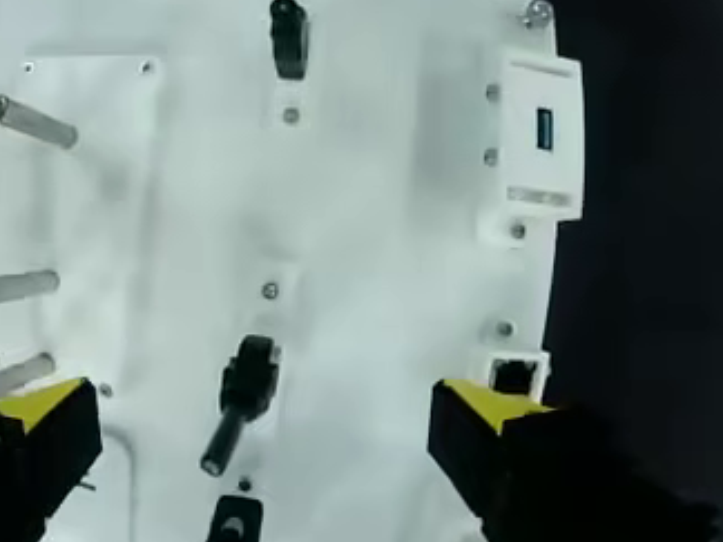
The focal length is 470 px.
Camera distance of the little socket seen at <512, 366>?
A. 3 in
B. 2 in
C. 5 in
C
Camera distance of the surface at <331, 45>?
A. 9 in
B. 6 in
B
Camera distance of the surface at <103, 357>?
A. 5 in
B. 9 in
A
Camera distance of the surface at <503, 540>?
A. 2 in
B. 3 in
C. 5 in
B
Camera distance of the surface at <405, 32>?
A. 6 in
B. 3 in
A
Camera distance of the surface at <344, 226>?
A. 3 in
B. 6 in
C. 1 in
B
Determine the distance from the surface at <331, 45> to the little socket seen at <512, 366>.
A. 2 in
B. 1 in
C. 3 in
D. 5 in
D
